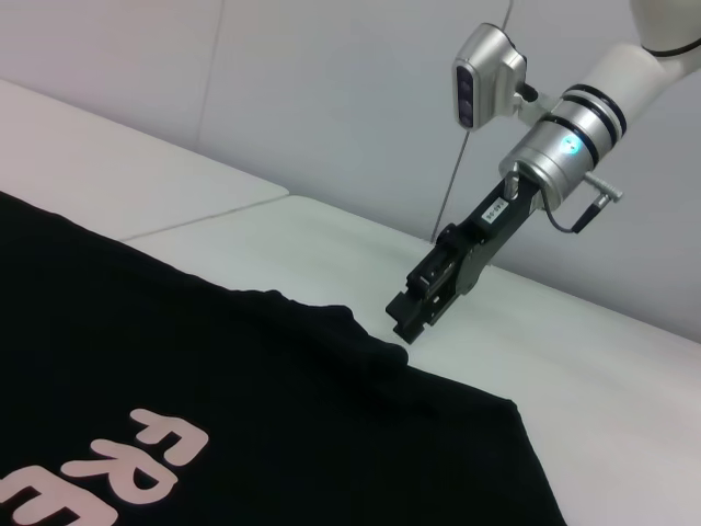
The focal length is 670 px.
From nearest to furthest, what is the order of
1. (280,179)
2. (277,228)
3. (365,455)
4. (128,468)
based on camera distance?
(128,468) → (365,455) → (277,228) → (280,179)

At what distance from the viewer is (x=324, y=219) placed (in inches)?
33.95

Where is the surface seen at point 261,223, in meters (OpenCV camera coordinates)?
(-0.095, -0.052, 0.777)

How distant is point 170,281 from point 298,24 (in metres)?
0.503

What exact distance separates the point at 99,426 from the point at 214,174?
596mm

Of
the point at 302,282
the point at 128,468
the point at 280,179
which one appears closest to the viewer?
the point at 128,468

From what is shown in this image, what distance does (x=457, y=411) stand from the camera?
1.522 feet

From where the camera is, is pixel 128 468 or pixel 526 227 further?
pixel 526 227

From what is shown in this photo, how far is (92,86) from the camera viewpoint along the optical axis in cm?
101.6

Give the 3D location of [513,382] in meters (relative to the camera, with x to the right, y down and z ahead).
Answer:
(0.141, 0.096, 0.556)

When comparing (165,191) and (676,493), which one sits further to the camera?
(165,191)

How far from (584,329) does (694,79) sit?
315 millimetres

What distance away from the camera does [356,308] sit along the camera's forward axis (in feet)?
2.009

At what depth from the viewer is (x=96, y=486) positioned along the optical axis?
12.30 inches

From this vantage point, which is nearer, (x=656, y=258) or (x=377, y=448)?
(x=377, y=448)

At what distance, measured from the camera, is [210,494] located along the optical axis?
32.7 cm

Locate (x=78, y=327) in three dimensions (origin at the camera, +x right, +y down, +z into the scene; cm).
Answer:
(-17.2, 3.9, 43.7)

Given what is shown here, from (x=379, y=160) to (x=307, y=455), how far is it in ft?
1.952

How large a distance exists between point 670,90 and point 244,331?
0.590 m

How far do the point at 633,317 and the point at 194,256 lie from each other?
56.1 cm

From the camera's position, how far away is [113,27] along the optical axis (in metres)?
0.980

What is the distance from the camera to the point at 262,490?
1.118 feet

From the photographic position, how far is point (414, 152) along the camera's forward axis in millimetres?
895
